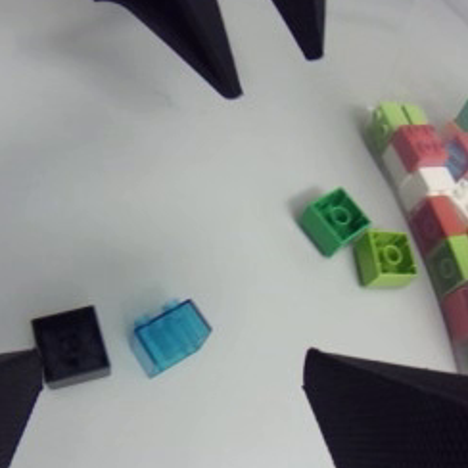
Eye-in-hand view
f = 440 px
Estimate the blue brick located at (171, 336)'s real width, not how big it looks in the image.
Answer:
roughly 2.4 cm
Report the longest visible dimension of the blue brick located at (171, 336).
Answer:
roughly 3.6 cm
distance from camera to the blue brick located at (171, 336)?
Answer:
roughly 19.9 cm
